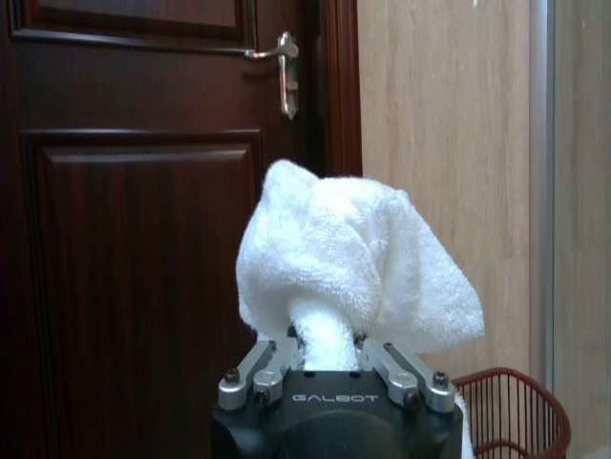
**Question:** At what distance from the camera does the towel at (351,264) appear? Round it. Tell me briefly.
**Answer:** Approximately 8 in.

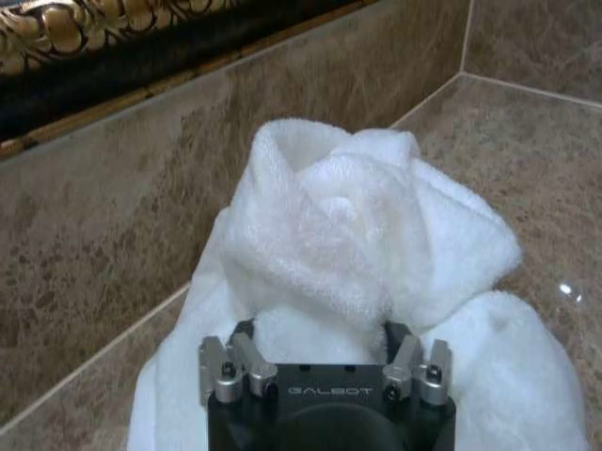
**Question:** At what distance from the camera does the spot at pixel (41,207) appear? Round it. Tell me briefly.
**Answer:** Approximately 8 in.

